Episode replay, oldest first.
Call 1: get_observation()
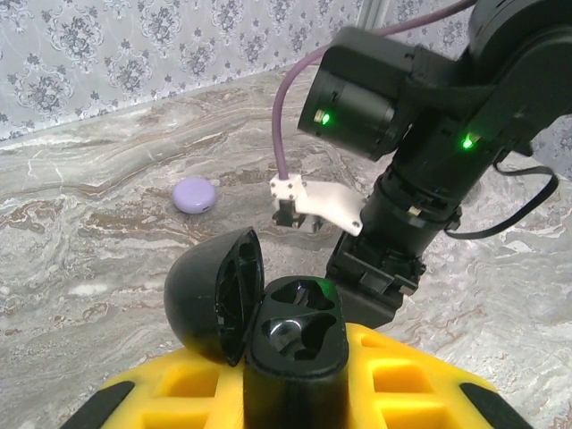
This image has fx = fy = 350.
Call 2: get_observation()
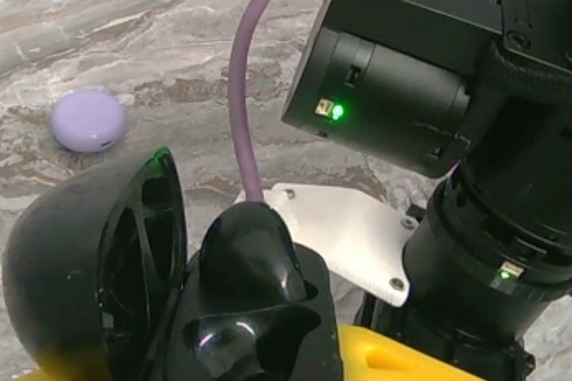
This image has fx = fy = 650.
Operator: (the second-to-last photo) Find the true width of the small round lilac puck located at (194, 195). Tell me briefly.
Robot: Width-wise, the small round lilac puck located at (194, 195) comes in at 0.049 meters.
